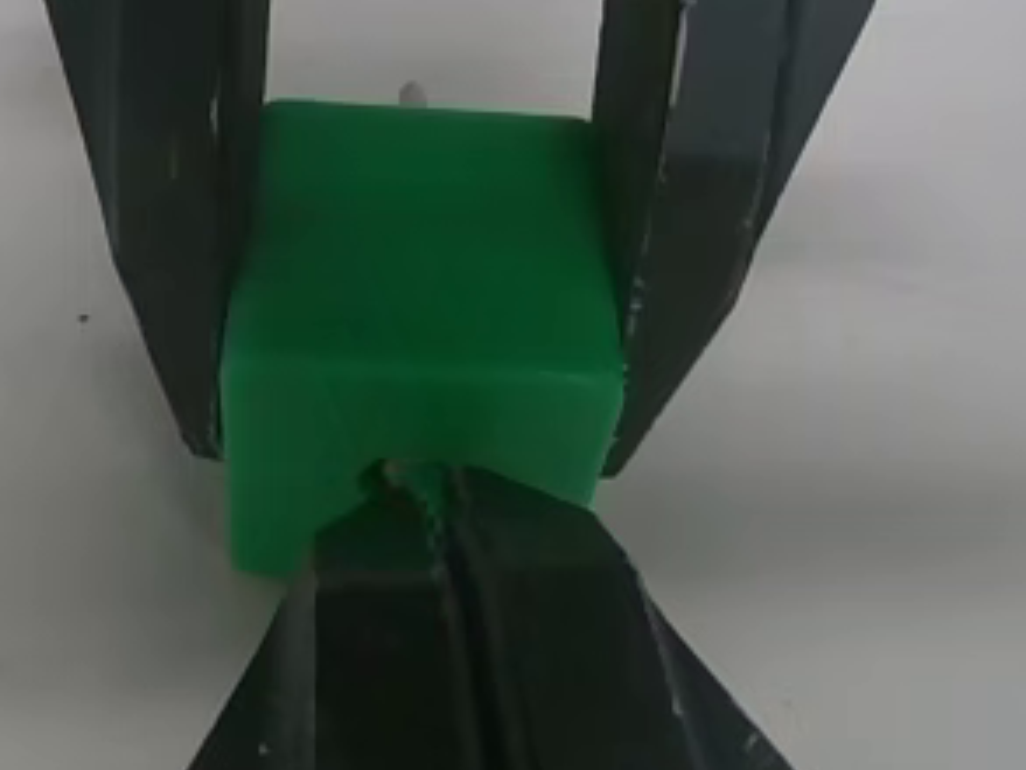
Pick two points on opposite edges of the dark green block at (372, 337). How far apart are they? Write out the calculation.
Physical size ≈ 2.7 cm
Edge pixels: (225, 337), (618, 337)
Size in pixels = 618 − 225 = 393 px
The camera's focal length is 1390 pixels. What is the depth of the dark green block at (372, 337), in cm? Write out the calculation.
Distance from the camera = focal length × physical size ÷ size in pixels = 1390 × 2.7 ÷ 393 = 9.5 cm
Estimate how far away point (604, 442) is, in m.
0.10
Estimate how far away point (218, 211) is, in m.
0.10
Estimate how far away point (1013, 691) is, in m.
0.11
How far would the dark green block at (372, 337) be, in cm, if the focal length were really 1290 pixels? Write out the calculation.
Distance from the camera = focal length × physical size ÷ size in pixels = 1290 × 2.7 ÷ 393 = 8.9 cm
